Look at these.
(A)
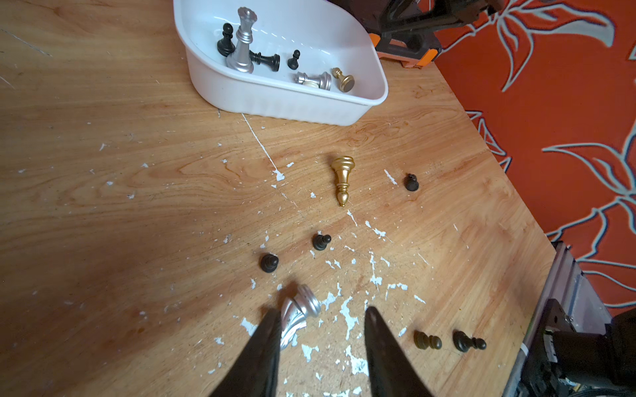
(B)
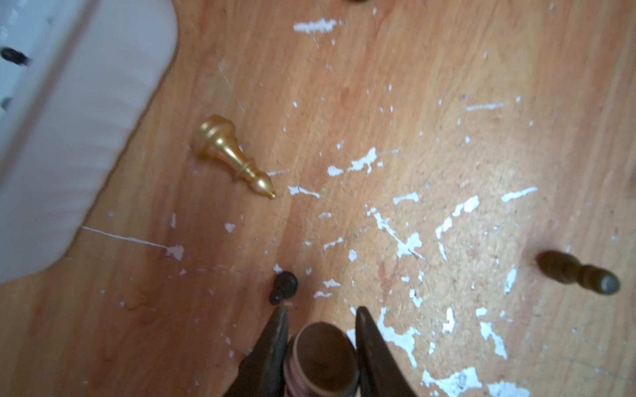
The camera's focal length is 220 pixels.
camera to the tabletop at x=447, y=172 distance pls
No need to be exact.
About 133 millimetres.
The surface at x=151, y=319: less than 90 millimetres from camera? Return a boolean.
False
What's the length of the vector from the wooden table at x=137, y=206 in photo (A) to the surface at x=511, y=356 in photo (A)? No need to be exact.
About 484 millimetres.
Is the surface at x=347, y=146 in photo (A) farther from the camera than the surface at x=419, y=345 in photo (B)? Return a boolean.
True
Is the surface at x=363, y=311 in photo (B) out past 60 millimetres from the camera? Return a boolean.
True
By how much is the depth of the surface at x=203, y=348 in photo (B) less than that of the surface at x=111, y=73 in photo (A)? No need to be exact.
57 millimetres.
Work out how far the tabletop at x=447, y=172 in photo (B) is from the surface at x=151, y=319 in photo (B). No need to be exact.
About 220 millimetres.
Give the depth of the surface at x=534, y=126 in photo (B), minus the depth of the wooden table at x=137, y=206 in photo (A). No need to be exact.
-53 millimetres.
